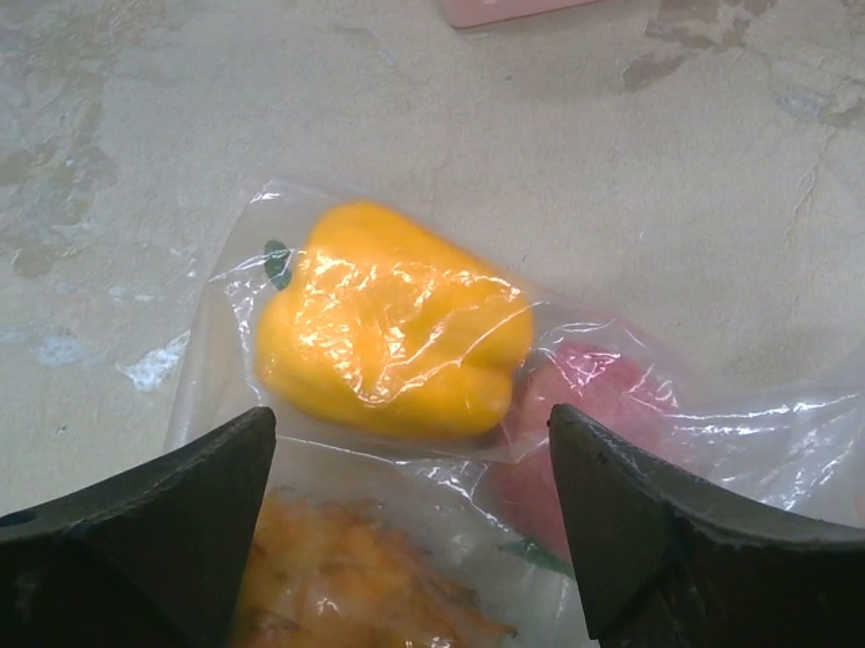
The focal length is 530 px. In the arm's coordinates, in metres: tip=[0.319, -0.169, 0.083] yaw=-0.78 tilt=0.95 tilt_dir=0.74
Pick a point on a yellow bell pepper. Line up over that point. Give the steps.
Yellow bell pepper: pixel (395, 336)
Spot straight below the gripper: (409, 416)
Gap right in the image ≈ -0.005 m
Gap up in the image ≈ 0.023 m
Image right, in the arm's axes = (cos(yaw), sin(yaw)) = (cos(-0.78), sin(-0.78)) = (0.711, -0.703)
Image up, in the arm's axes = (-sin(yaw), cos(yaw)) = (0.703, 0.711)
Move = gap right * image right + gap up * image up = -0.005 * (0.711, -0.703) + 0.023 * (0.703, 0.711) = (0.013, 0.020) m
New position = tip + move = (0.319, -0.169) + (0.013, 0.020) = (0.332, -0.149) m
Length of the move = sqrt(0.013^2 + 0.020^2) = 0.024 m
Lined up to begin with (within 0.02 m)? 0.024 >= 0.02, so no
